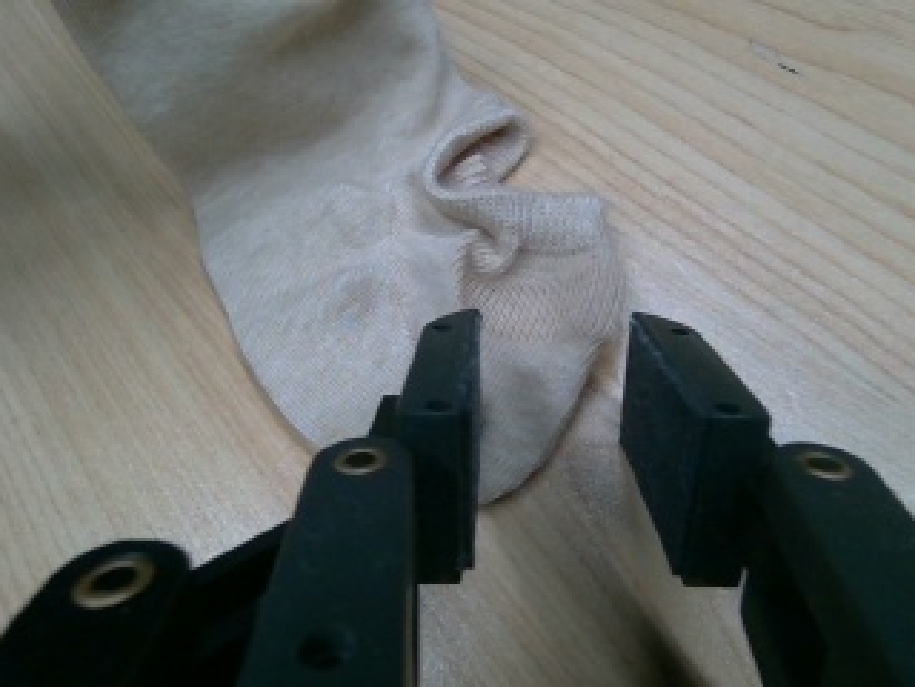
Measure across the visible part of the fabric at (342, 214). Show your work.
Physical size ≈ 8.1 cm
Edges: (215, 283), (518, 120)
Apparent size = √((518 − 215)² + (283 − 120)²) = 344 px
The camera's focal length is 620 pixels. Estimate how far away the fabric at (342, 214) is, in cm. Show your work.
Distance from the camera = focal length × physical size ÷ apparent size = 620 × 8.1 ÷ 344 = 14.6 cm
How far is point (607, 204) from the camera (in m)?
0.137
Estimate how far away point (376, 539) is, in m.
0.054
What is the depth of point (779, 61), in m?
0.154
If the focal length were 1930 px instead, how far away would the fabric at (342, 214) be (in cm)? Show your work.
Distance from the camera = focal length × physical size ÷ apparent size = 1930 × 8.1 ÷ 344 = 45.4 cm
